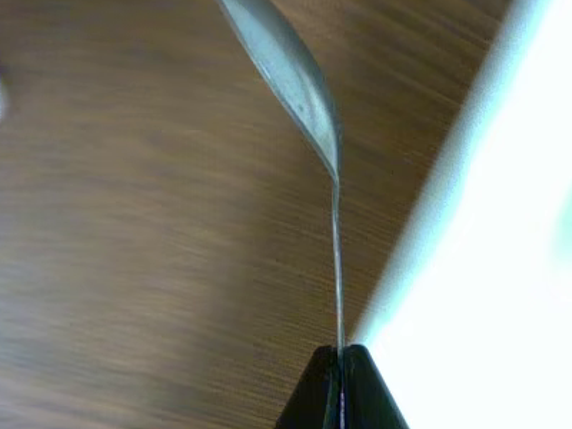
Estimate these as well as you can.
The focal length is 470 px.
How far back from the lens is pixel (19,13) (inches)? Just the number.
5.9
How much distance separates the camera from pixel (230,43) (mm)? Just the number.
152
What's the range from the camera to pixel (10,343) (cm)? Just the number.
16.6
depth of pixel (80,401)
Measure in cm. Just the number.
17.0
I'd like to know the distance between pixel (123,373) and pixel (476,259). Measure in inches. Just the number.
5.0
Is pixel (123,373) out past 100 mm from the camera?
Yes
